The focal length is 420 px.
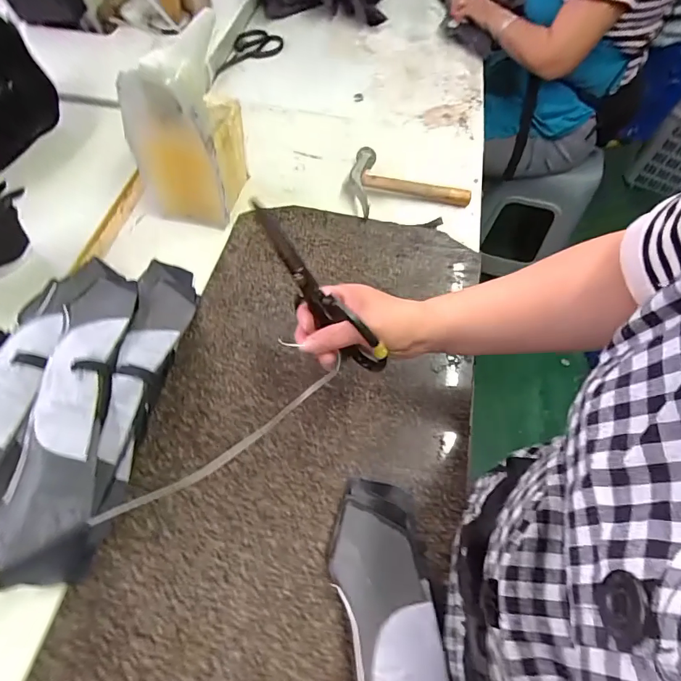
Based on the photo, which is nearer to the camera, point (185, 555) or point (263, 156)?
point (185, 555)

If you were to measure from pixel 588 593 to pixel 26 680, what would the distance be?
16.78 inches

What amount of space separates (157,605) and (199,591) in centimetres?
3.6

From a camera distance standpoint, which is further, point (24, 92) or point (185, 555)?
point (24, 92)

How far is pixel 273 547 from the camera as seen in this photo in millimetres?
395

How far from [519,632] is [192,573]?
11.17 inches

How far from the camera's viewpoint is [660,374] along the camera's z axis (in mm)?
185

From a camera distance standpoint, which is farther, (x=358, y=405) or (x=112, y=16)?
(x=112, y=16)

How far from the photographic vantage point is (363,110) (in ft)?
2.795

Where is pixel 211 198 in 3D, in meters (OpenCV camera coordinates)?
(-0.187, -0.206, 0.616)

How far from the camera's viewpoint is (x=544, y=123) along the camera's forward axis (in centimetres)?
102.8

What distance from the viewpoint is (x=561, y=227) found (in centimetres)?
130.8

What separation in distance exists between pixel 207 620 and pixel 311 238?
450mm

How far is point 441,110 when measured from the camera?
0.851 metres

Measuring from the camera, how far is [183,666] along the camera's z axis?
0.349 m

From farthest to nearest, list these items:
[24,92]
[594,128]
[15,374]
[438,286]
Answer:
[594,128] > [24,92] > [438,286] > [15,374]

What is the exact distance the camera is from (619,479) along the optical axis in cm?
18.2

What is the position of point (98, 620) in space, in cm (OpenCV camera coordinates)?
(-20.7, 24.0, 36.3)

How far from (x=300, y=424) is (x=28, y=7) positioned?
1.068m

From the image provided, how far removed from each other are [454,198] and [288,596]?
1.857 ft

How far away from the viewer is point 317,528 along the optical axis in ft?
1.330

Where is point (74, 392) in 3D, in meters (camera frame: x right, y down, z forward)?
(-0.240, 0.047, 0.384)

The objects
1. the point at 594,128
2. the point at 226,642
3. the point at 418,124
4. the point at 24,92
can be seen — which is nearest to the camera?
the point at 226,642
